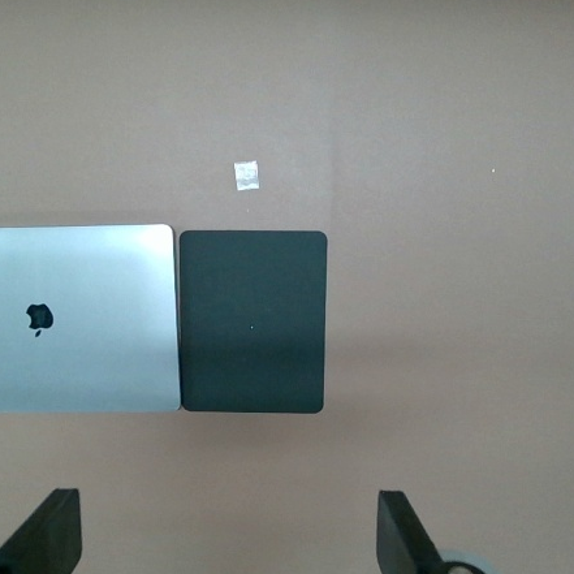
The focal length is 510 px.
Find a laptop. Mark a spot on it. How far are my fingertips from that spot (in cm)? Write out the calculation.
Where the fingertips would meet: at (230, 502), depth ≈ 16.4 cm
Laptop: at (37, 319), depth ≈ 56.4 cm
Ahead = object depth - fingertip depth = 56.4 - 16.4 = 40.0 cm
Right of the fingertips ≈ -24.2 cm
Down from the fingertips ≈ -5.3 cm
Distance = √(ahead² + right² + down²) = √(40.0² + (-24.2)² + (-5.3)²) = 47.1 cm
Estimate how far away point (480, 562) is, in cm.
60.3
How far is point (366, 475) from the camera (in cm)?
59.2
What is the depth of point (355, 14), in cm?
51.7
